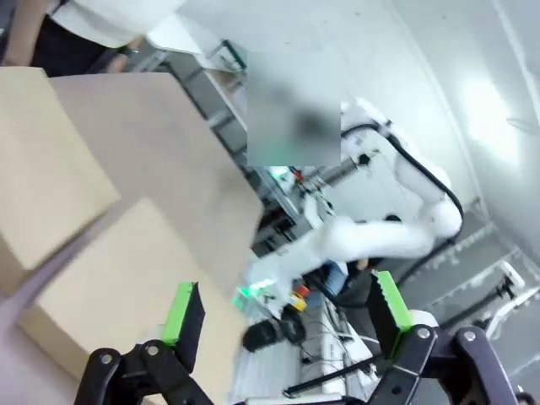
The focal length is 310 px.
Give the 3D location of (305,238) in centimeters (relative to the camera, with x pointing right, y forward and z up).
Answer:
(11.7, 100.6, -10.4)

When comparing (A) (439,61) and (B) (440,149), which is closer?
(A) (439,61)

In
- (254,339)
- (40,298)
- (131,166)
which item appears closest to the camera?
(40,298)

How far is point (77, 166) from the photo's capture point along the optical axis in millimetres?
320

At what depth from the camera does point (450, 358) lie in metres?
0.081

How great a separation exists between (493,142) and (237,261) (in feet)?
8.633

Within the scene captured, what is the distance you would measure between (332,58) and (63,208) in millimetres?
3128

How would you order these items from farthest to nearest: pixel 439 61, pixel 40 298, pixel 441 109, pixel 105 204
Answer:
pixel 441 109 > pixel 439 61 > pixel 105 204 > pixel 40 298

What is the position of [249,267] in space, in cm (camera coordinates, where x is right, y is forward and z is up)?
(-7.1, 104.7, -21.1)

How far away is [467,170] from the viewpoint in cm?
296.4

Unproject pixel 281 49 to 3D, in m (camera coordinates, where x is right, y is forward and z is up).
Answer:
(0.122, 2.931, 1.659)

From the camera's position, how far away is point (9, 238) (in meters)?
0.204

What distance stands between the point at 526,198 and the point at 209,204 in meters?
2.710

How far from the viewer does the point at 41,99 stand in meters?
0.298

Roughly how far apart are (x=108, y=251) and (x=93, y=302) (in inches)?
2.81

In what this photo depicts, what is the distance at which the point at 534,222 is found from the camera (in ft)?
6.607

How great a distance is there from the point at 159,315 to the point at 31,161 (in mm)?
238

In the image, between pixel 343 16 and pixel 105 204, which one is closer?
pixel 105 204

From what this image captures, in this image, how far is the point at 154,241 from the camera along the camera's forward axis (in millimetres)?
408

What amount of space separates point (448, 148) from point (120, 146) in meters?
3.324

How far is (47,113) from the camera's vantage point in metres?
0.302

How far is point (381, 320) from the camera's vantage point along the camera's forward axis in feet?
0.389

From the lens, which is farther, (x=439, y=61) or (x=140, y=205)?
(x=439, y=61)
